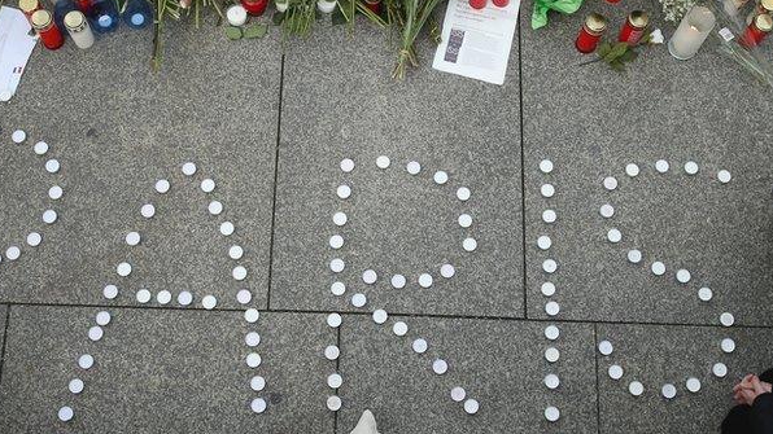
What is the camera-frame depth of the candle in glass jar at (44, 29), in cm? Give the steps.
Edge pixels: (36, 9), (58, 49)
True size across the line of sight ≈ 16.6 cm
Apparent size = sqrt((58 - 36)^2 + (49 - 9)^2) = 46 px
Focal length ≈ 790 px
Depth = focal length * true size / apparent size = 790 * 16.6 / 46 = 285.1 cm
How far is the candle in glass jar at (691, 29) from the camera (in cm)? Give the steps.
Edge pixels: (709, 7), (675, 59)
True size across the line of sight ≈ 23.2 cm
Apparent size = sqrt((709 - 675)^2 + (59 - 7)^2) = 62 px
Depth = focal length * true size / apparent size = 790 * 23.2 / 62 = 295.6 cm
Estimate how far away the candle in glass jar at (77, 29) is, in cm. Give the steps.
Edge pixels: (69, 11), (88, 48)
True size across the line of sight ≈ 15.5 cm
Apparent size = sqrt((88 - 69)^2 + (48 - 11)^2) = 42 px
Depth = focal length * true size / apparent size = 790 * 15.5 / 42 = 291.5 cm
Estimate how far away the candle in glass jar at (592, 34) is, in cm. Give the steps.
Edge pixels: (600, 15), (581, 53)
True size across the line of sight ≈ 16.2 cm
Apparent size = sqrt((600 - 581)^2 + (53 - 15)^2) = 42 px
Depth = focal length * true size / apparent size = 790 * 16.2 / 42 = 304.7 cm
